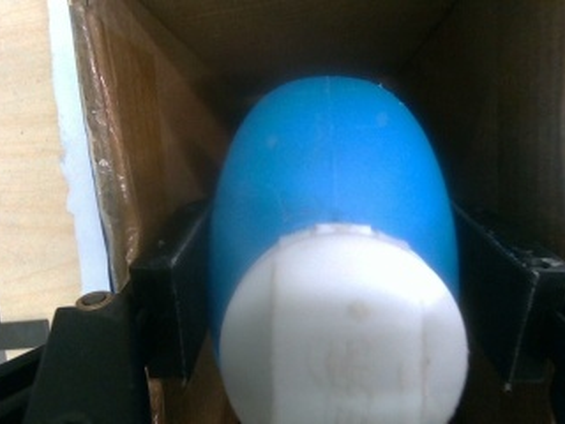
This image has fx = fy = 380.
Prompt: depth from camera for the surface at [6, 285]
Use centimetres. Tell me briefly.
Response: About 29.4 centimeters from the camera.

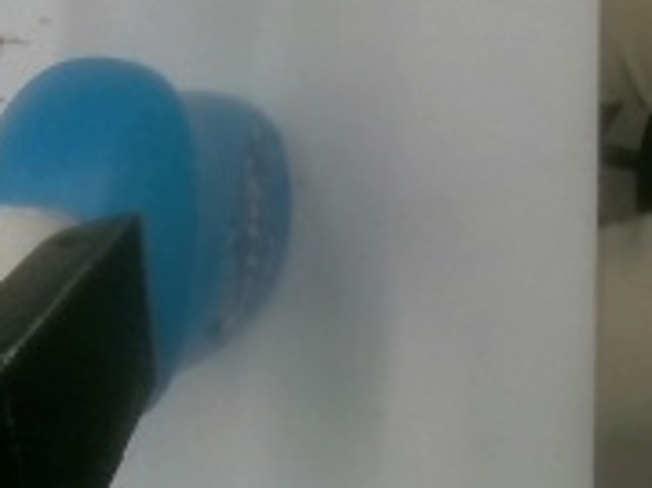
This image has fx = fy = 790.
Prompt: depth from camera for the surface at [635, 256]
Use centimetres. Tell me briefly.
Response: About 46.5 centimeters from the camera.

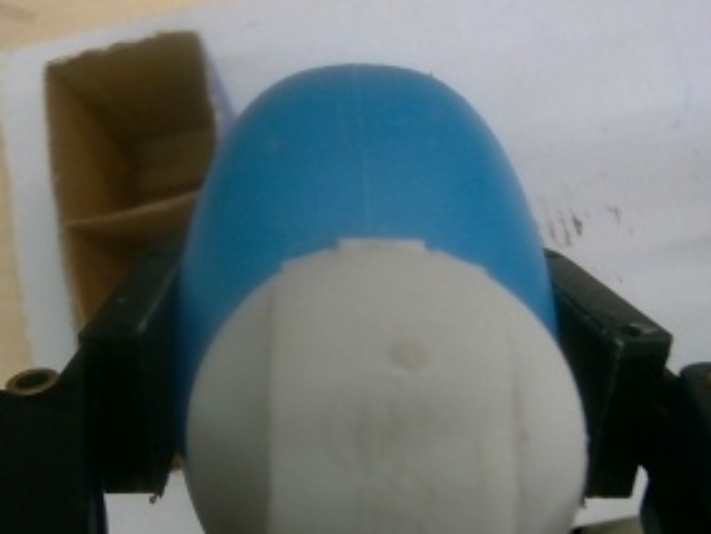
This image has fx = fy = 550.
Prompt: depth from camera for the surface at [699, 142]
Use centimetres. Tell me briefly.
Response: About 48.8 centimeters from the camera.

